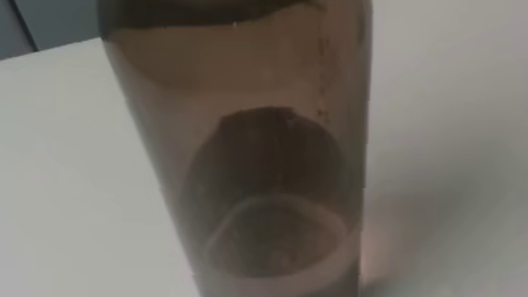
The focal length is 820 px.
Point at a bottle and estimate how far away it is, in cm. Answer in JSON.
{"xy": [237, 3], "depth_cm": 16.5}
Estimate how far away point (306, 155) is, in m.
0.21
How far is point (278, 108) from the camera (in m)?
0.19
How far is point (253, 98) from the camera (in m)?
0.18
